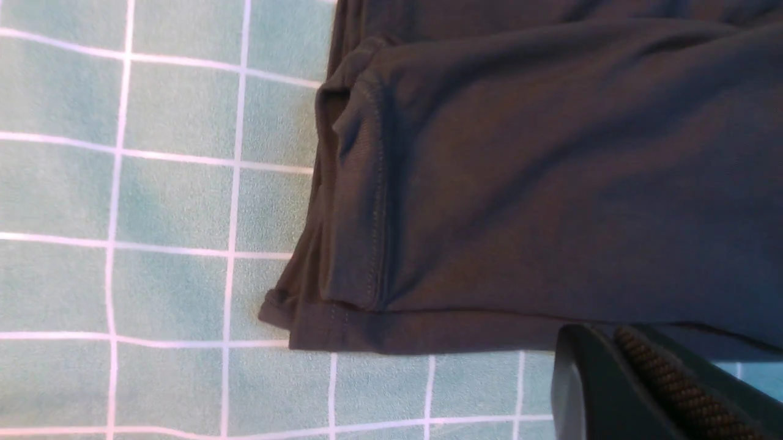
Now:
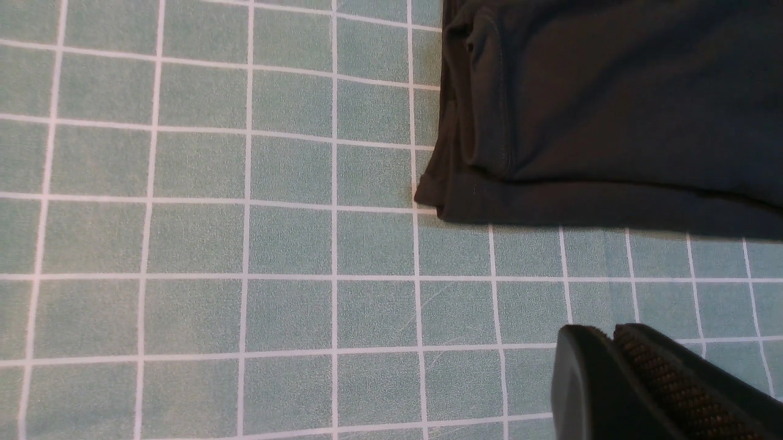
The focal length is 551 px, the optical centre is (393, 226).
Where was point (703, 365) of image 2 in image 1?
on the gripper
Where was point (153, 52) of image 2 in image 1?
out of view
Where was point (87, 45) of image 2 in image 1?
out of view
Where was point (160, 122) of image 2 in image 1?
[136, 52]
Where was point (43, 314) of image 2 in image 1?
out of view
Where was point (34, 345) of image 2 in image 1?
out of view
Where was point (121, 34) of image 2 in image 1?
out of view
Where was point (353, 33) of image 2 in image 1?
out of view
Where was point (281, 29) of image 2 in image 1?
out of view
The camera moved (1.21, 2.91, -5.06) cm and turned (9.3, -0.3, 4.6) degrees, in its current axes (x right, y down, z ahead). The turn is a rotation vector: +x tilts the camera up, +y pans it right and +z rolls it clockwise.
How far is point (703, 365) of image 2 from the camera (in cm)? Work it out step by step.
Match in image 1: it moves with the camera, so can't triangulate
Depth ≈ 9.8 cm
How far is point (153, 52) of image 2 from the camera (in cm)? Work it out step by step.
Match in image 1: out of view, so can't triangulate
Depth ≈ 29.9 cm
